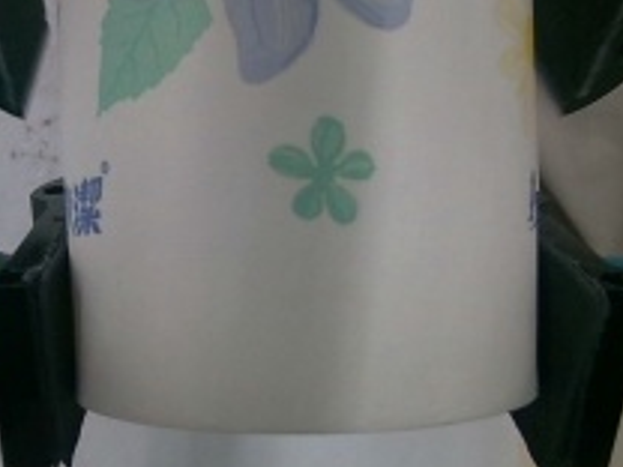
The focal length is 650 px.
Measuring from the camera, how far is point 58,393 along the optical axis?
0.211 ft

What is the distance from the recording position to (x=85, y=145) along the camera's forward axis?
0.06m

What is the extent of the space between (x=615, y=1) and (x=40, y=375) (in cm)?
9.2

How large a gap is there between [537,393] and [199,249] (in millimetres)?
43

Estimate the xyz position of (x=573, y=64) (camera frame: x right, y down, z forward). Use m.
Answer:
(0.041, -0.027, 0.108)

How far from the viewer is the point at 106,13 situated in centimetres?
5.8

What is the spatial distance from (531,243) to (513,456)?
151 millimetres

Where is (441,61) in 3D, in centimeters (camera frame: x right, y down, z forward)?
(1.1, -1.5, 5.9)

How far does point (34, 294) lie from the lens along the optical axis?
0.193ft

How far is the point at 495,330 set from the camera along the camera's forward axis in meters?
0.06

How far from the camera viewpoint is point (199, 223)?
5.6 centimetres

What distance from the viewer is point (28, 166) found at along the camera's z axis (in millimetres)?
180

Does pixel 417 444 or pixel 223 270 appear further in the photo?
pixel 417 444

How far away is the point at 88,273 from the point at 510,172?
0.04 metres

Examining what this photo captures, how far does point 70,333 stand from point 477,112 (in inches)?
1.81

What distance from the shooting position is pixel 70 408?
6.8 cm

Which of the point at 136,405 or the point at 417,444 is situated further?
the point at 417,444

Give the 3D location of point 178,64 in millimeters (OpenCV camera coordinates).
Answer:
(-12, -15, 55)

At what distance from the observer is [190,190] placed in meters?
0.06
